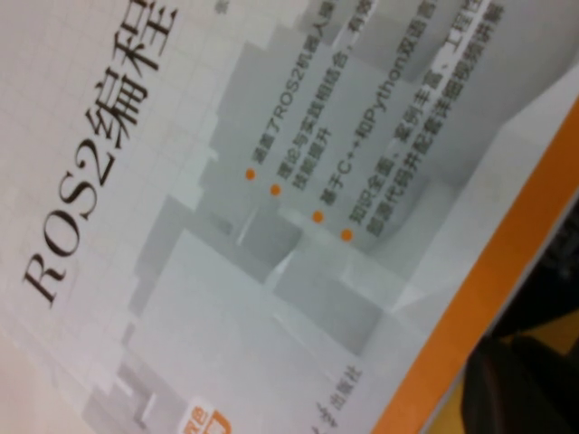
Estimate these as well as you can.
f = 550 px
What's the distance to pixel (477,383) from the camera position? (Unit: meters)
0.110
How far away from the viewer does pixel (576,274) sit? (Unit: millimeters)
116
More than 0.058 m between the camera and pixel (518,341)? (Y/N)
Y
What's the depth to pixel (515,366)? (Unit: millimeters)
99
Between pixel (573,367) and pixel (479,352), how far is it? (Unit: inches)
0.7
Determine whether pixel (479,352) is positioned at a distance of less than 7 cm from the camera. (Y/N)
N
